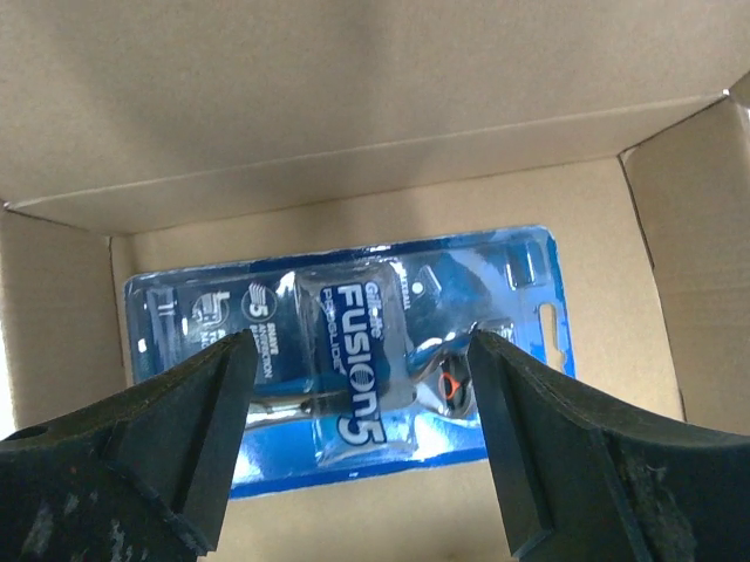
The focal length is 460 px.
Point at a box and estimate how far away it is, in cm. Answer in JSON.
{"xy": [185, 134], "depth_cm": 13.1}
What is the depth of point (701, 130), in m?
0.18
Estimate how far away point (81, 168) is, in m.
0.14
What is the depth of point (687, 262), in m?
0.20
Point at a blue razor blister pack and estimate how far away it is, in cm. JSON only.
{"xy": [360, 328], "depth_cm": 19.7}
